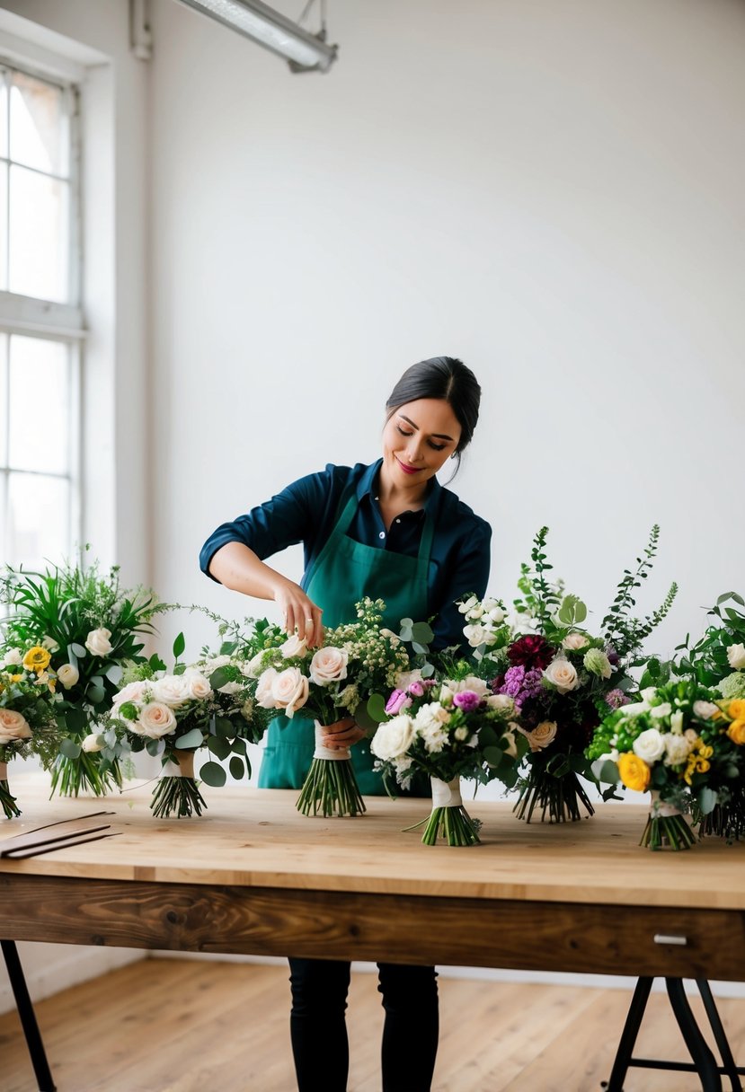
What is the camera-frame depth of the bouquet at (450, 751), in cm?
235.4
